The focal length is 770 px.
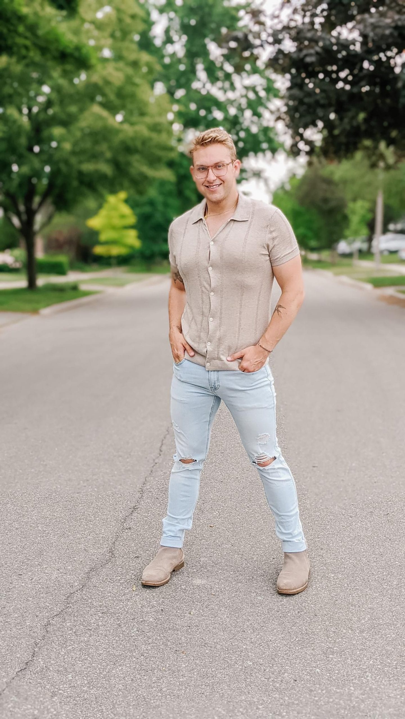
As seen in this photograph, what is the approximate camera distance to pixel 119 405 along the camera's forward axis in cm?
765

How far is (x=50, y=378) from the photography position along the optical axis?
9.47 m

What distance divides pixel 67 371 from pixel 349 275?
26.4 meters

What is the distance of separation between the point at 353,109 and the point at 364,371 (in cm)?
1026

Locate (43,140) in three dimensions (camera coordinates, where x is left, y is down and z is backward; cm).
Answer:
(493, -679, -2402)

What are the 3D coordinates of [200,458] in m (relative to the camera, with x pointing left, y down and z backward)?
(0.01, 0.46, -3.63)

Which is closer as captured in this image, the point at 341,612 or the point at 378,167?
the point at 341,612

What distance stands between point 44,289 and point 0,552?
74.6 feet

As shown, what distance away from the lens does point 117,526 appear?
434cm

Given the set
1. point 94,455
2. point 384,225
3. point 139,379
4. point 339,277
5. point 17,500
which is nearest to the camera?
point 17,500

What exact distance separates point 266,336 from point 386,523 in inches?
63.7

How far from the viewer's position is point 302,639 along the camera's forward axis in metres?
3.05

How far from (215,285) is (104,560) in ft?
5.03

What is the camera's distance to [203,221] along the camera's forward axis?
336 cm

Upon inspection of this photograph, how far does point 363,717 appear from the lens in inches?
101

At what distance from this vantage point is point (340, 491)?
4.92 m

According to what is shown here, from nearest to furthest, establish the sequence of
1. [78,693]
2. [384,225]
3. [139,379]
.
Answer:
[78,693] < [139,379] < [384,225]

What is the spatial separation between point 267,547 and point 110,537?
85 centimetres

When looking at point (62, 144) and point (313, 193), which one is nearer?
point (62, 144)

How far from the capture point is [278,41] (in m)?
17.2

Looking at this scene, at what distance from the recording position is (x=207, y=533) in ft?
13.9

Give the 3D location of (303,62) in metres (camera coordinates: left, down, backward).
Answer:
(-2.19, -6.47, -16.84)

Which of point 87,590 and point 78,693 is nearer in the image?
point 78,693
